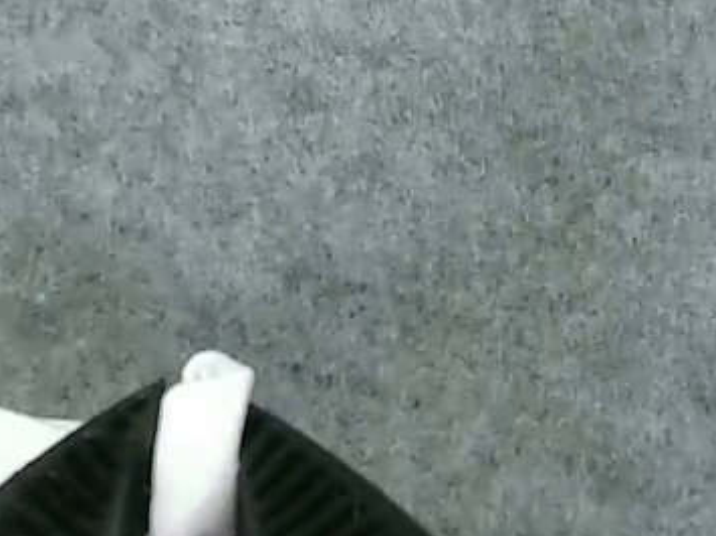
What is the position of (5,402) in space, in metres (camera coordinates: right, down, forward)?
(-0.063, 0.024, 0.157)

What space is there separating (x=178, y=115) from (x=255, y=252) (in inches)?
1.21

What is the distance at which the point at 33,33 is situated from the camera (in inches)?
6.69

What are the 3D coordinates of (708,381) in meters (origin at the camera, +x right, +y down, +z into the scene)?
(0.073, 0.024, 0.201)

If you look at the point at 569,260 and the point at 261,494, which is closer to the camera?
the point at 261,494

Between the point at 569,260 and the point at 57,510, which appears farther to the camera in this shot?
the point at 569,260

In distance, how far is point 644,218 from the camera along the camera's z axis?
0.668ft

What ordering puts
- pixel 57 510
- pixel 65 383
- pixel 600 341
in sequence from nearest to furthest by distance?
1. pixel 57 510
2. pixel 65 383
3. pixel 600 341

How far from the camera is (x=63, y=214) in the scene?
16.7 centimetres

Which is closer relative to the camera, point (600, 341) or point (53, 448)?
point (53, 448)

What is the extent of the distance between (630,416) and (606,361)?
12 millimetres

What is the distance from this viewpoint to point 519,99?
19.9 centimetres

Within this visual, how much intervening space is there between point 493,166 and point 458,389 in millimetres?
47

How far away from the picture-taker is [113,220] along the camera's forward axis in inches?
6.67

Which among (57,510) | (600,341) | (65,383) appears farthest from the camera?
(600,341)

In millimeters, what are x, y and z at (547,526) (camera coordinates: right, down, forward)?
(37, 51, 185)

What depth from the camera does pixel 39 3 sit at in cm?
17.1

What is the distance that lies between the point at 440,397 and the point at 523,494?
2.5 centimetres

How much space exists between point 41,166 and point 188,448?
0.232ft

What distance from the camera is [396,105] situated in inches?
7.51

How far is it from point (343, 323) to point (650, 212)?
0.07m

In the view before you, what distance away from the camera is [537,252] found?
195mm

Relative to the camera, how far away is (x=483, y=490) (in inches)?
7.19
